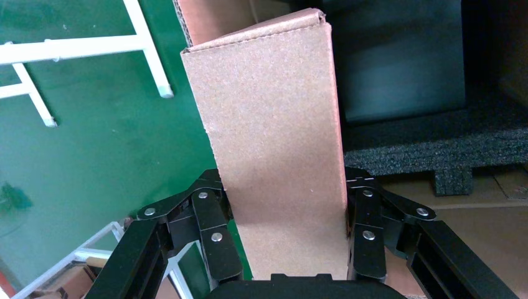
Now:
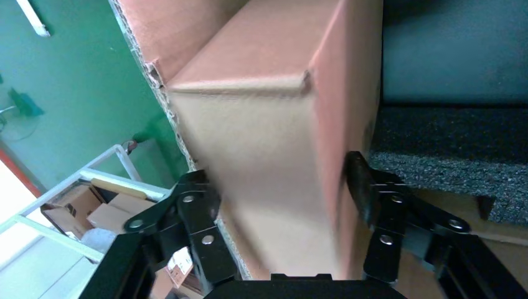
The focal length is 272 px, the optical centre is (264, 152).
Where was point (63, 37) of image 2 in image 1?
[69, 125]
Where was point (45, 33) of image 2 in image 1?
[53, 124]
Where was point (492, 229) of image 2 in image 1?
[443, 201]
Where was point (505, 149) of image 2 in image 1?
[429, 134]
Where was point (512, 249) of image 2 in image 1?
[459, 211]
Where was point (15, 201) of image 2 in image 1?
out of view
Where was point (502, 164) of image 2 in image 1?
[428, 142]
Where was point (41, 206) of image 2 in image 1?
[29, 295]
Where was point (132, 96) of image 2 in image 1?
[130, 172]
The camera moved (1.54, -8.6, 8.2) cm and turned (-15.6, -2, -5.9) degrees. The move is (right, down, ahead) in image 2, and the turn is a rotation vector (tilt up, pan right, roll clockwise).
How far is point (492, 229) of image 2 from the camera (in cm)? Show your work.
In image 1: (443, 201)
Lens distortion: small
With the camera's turn undone = (443, 201) rotated by (15.6, 2, 5.9) degrees = (451, 145)
Shift in y = 145 − 229 = -84 px
Pixels from centre = 145 − 152 = -7 px
Depth = (focal length × move down − pixels from centre × move ahead) ÷ shift = (272 × (-8.6) − (-7) × 8.2) ÷ (-84) = (-2339.2 − (-57.4)) ÷ (-84) = -2281.8 ÷ (-84) = 27.2 cm
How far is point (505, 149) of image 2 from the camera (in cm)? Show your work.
In image 1: (429, 134)
Lens distortion: small
With the camera's turn undone = (429, 134) rotated by (15.6, 2, 5.9) degrees = (456, 75)
Shift in y = 75 − 149 = -74 px
Pixels from centre = 75 − 152 = -77 px
Depth = (focal length × move down − pixels from centre × move ahead) ÷ shift = (272 × (-8.6) − (-77) × 8.2) ÷ (-74) = (-2339.2 − (-631.4)) ÷ (-74) = -1707.8 ÷ (-74) = 23.1 cm
